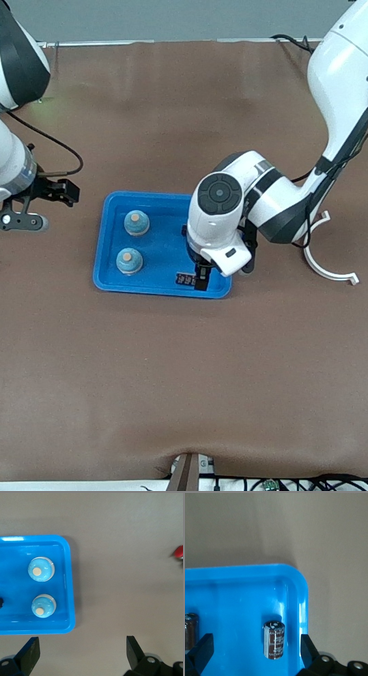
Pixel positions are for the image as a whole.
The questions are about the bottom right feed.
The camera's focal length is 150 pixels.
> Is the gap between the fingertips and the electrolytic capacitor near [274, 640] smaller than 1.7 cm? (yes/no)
no
